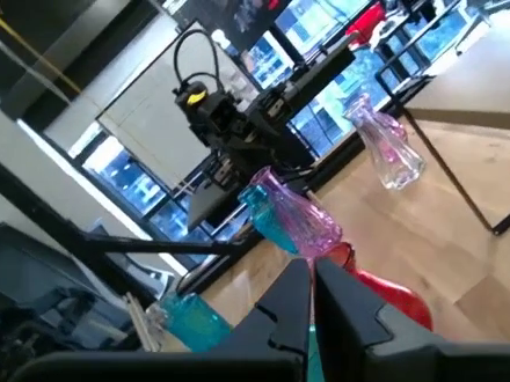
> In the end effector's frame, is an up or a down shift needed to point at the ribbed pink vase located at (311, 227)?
Down
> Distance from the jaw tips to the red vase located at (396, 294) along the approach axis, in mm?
Around 160 mm
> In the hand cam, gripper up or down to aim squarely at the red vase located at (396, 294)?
Down
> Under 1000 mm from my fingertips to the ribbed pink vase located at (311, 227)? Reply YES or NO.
YES
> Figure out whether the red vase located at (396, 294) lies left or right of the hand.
Right
